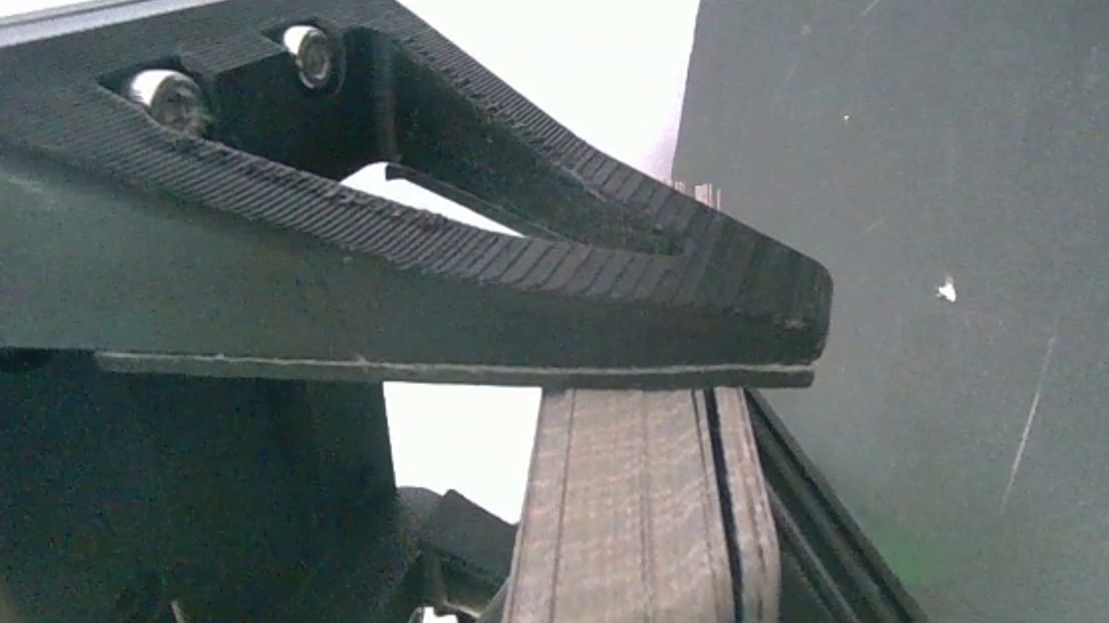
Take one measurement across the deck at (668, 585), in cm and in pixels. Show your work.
Actual size ≈ 2.1 cm
Endpoints: (508, 585), (778, 585)
Apparent size = 778 - 508 = 270 px
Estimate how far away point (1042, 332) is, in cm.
22.9
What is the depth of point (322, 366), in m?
0.07
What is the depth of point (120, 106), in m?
0.06
